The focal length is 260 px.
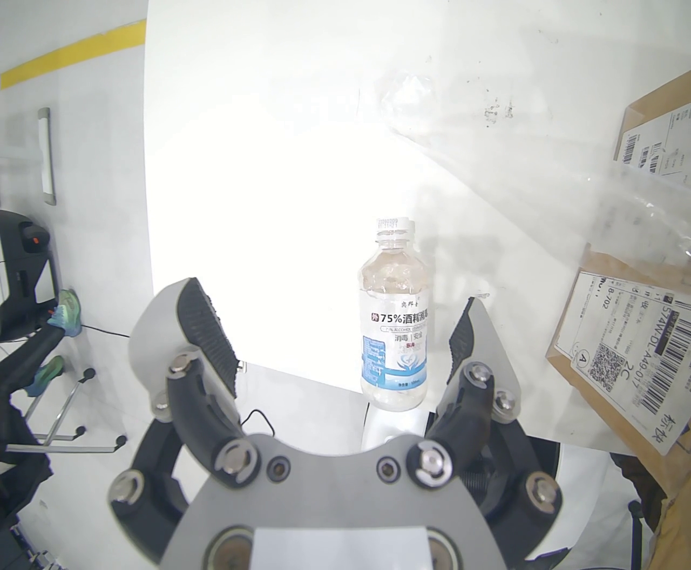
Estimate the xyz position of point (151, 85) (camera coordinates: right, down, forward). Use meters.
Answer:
(-0.231, -0.253, 0.300)

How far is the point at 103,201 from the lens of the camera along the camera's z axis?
1.162 metres

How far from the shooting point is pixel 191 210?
326 millimetres

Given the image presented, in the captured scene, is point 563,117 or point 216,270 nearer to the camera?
point 563,117

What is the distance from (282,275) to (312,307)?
52 millimetres

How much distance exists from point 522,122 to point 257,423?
137.7cm

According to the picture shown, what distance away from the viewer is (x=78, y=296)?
136.3cm

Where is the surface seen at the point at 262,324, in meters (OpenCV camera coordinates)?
(-0.097, 0.048, 0.336)

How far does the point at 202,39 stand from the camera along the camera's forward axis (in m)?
0.271

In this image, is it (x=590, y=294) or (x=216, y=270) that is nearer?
(x=590, y=294)

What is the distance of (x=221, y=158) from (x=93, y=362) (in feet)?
6.089

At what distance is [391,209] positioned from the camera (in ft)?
0.852

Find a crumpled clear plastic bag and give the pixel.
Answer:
[409,102]

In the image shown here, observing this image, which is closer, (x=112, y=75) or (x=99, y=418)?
(x=112, y=75)

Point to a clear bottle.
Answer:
[394,324]

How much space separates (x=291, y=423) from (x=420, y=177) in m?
1.197

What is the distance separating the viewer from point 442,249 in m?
0.255

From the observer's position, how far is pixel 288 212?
290 mm

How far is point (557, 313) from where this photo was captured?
0.238m
